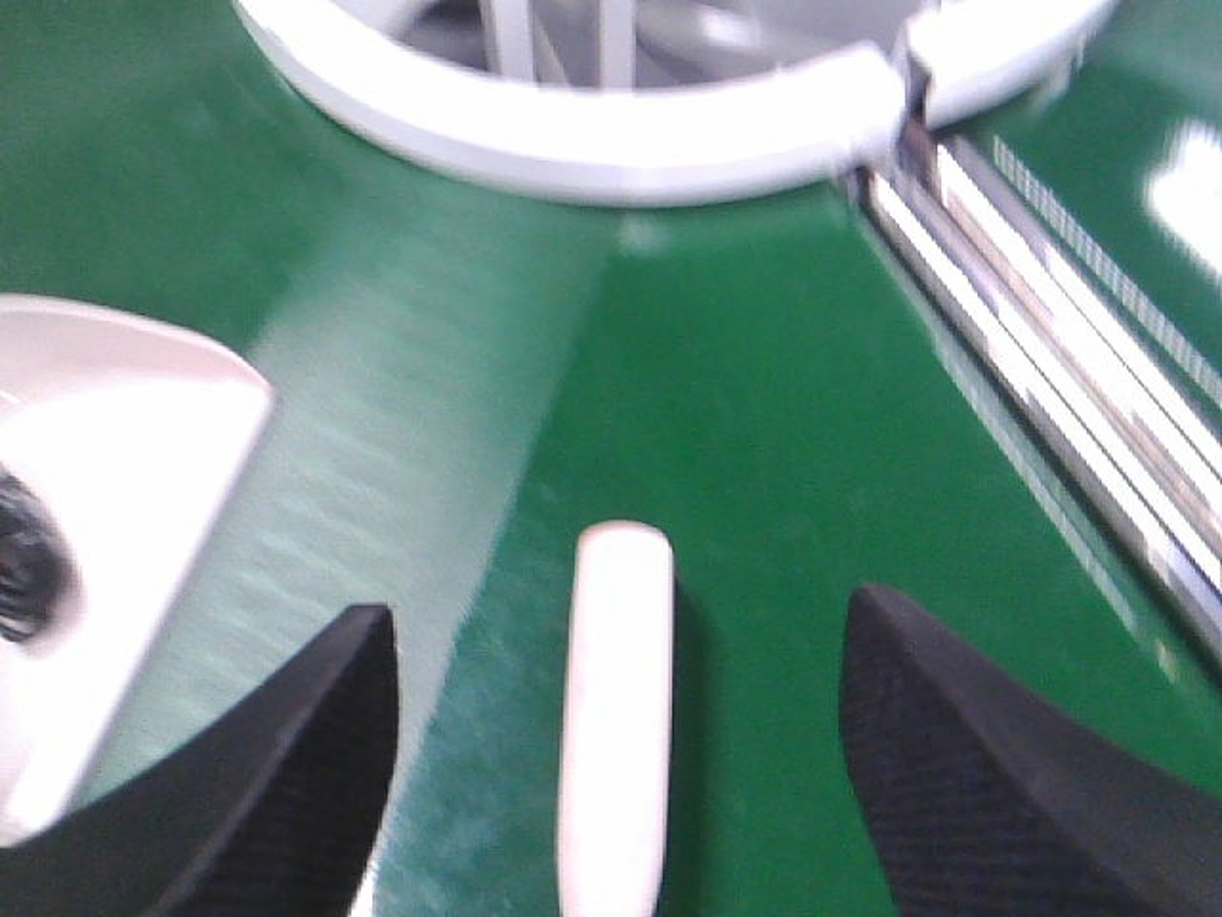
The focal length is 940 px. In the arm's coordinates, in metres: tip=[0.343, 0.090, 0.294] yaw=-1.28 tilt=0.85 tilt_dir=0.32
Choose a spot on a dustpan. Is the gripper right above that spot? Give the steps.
Dustpan: at (134, 419)
Where the gripper would land: (610, 828)
Offset right in the image ≈ -0.237 m
Offset up in the image ≈ 0.190 m
Image right, in the arm's axes = (cos(yaw), sin(yaw)) = (cos(-1.28), sin(-1.28)) = (0.287, -0.958)
Image up, in the arm's axes = (-sin(yaw), cos(yaw)) = (0.958, 0.287)
Move = offset right · image right + offset up · image up = -0.237 · (0.287, -0.958) + 0.190 · (0.958, 0.287) = (0.114, 0.282) m
Target = tip + move = (0.343, 0.090) + (0.114, 0.282) = (0.457, 0.372) m
Distance to move = √(0.114² + 0.282²) = 0.304 m
Lined up (within 0.02 m)? 0.304 ≥ 0.02, so no
